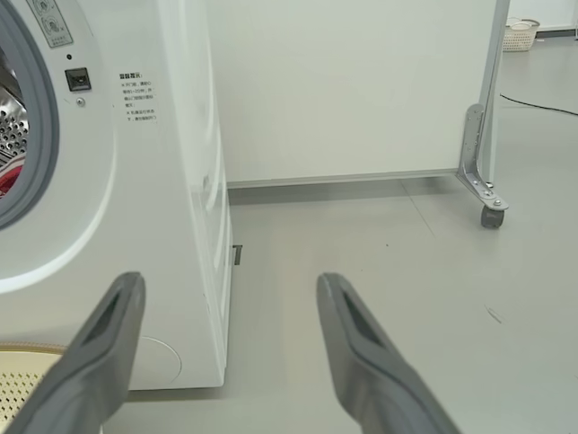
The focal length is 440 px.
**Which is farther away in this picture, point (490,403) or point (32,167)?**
Point (490,403).

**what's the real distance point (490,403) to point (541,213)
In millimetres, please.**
605 millimetres.

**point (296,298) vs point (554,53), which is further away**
Point (554,53).

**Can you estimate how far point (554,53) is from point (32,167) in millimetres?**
2549 millimetres.

